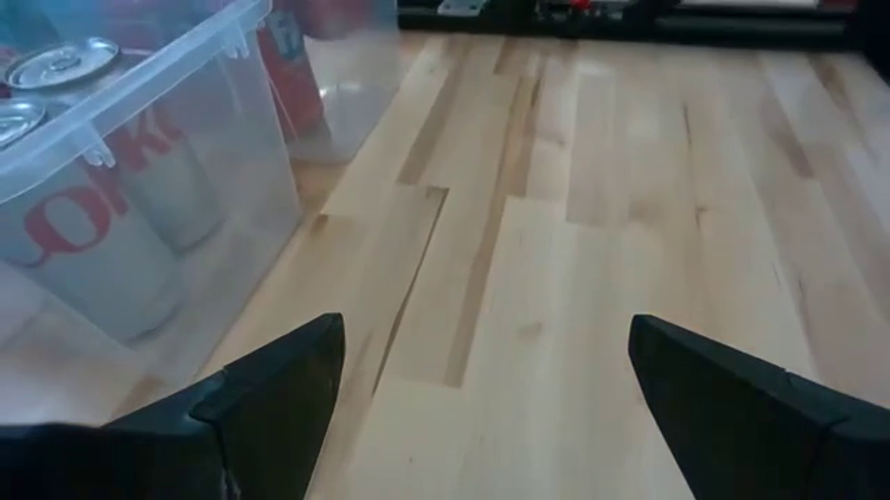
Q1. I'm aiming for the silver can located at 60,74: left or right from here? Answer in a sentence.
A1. In the photo, the silver can located at 60,74 is found to the left of the gripper.

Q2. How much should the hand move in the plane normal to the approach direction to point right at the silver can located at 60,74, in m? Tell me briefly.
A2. You'd move 0.207 m to the left and 0.064 m up.

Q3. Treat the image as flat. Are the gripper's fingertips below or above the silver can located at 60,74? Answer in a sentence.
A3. In the image, the gripper's fingertips are below the silver can located at 60,74.

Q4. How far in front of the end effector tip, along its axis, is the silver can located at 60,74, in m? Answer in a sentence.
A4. Only counting the approach direction, the silver can located at 60,74 is forward of the fingertip plane by 0.146 m.

